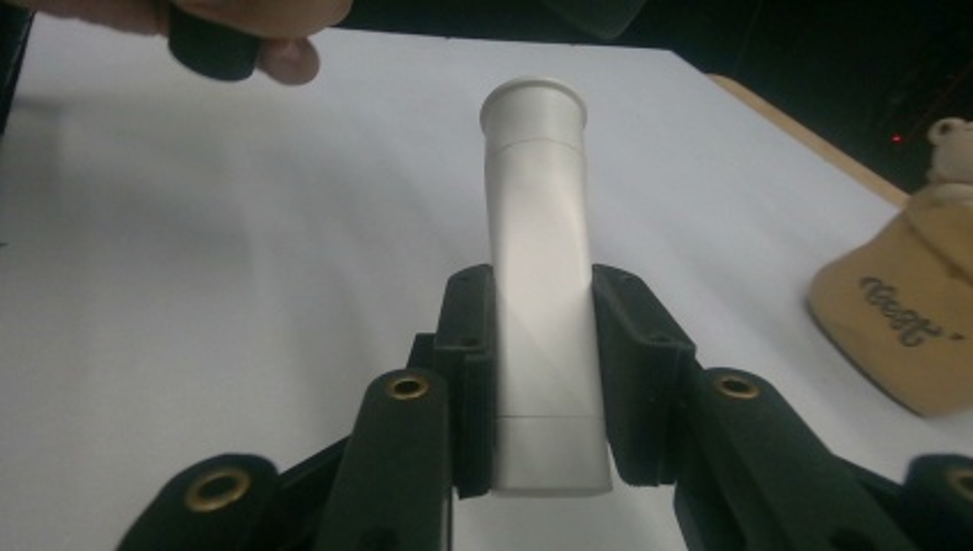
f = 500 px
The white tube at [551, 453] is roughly 15 millimeters across.
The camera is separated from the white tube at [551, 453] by 72 millimeters.
